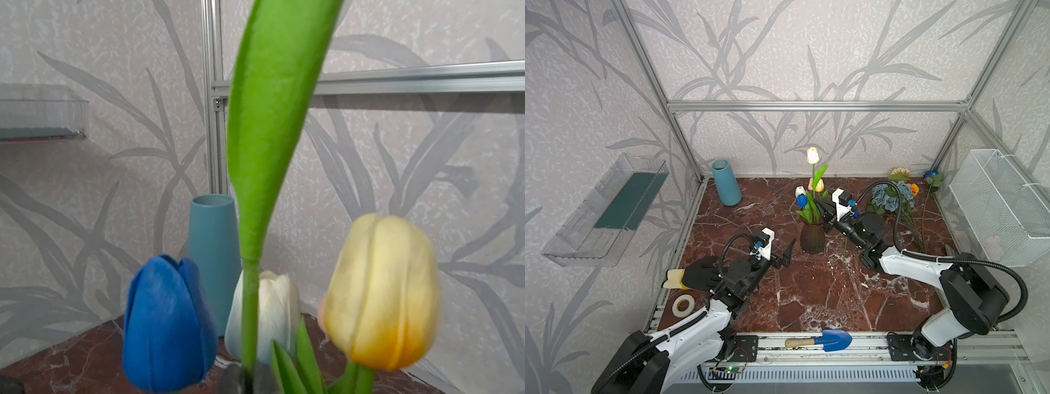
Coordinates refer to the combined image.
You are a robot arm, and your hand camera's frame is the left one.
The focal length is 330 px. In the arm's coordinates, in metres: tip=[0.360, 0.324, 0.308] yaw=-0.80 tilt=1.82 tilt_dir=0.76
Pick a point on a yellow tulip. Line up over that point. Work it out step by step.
Yellow tulip: pixel (382, 295)
Spot straight below the gripper: (247, 377)
Error right in the image ≈ 0.039 m
Error up in the image ≈ 0.006 m
Image right, in the arm's axes = (cos(yaw), sin(yaw)) = (cos(-0.80), sin(-0.80)) = (0.697, -0.717)
Image up, in the arm's axes = (-sin(yaw), cos(yaw)) = (0.717, 0.697)
Move = error right · image right + error up · image up = 0.039 · (0.697, -0.717) + 0.006 · (0.717, 0.697) = (0.031, -0.024) m
New position = tip + move = (0.360, 0.324) + (0.031, -0.024) = (0.391, 0.300) m
Distance to move = √(0.031² + (-0.024)²) = 0.039 m
Lined up to begin with (within 0.02 m)? 0.039 ≥ 0.02, so no
